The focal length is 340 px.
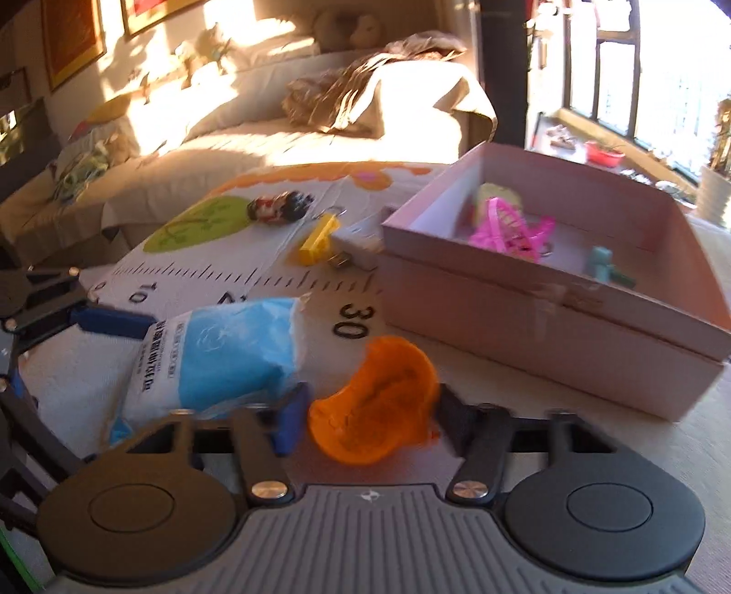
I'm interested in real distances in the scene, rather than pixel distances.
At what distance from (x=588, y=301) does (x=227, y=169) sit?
1060 millimetres

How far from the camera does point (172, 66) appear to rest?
4.090 feet

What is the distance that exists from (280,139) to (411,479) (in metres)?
1.054

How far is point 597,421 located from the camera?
5.64 inches

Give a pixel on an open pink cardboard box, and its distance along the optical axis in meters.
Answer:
(526, 338), 0.161 meters

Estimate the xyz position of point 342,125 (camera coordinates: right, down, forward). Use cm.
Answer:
(-7.8, -51.3, 85.6)

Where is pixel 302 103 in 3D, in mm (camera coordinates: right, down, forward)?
(-238, -717, 1017)

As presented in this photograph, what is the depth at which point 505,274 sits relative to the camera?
14.7cm

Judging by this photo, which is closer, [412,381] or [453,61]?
[412,381]

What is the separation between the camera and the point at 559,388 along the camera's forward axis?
163 mm

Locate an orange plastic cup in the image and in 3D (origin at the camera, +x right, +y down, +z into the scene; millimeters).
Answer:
(375,402), at (2, 37, 130)

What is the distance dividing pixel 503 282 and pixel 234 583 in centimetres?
15.1

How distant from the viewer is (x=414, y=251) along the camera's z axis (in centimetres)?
16.8

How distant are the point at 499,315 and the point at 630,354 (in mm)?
72

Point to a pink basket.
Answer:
(507, 229)

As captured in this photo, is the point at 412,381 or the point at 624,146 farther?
the point at 624,146

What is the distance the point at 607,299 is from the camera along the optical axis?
0.122 m

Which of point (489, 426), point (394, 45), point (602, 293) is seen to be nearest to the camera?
point (489, 426)

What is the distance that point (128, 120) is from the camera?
4.367 ft

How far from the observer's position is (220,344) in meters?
0.149
